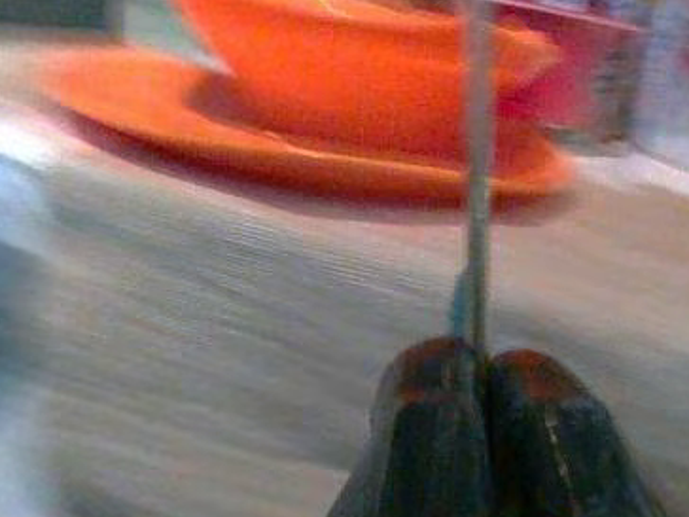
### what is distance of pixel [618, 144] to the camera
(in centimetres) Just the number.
55.5

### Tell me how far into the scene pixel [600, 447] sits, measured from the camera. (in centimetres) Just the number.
6.7

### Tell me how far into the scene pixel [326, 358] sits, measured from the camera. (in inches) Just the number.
8.6

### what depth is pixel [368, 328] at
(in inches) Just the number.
8.3

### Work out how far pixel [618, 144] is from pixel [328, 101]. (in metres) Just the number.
0.326

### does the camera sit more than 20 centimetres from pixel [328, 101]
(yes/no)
Yes

